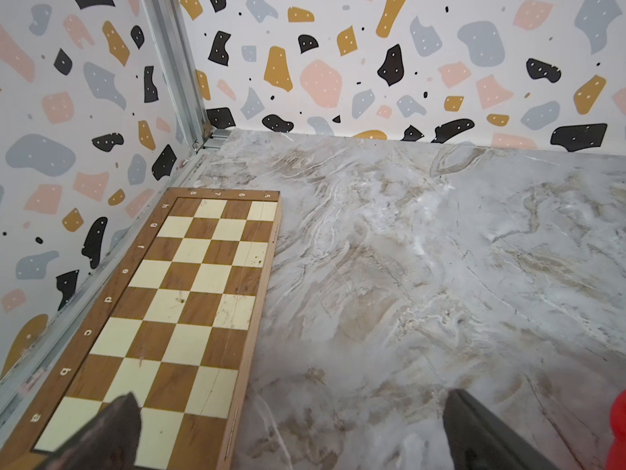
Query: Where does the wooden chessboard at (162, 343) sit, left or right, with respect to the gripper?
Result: left
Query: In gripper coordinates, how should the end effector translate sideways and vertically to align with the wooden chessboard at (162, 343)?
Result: 0.086 m left / 0.065 m down
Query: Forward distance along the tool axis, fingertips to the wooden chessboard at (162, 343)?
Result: roughly 0.089 m
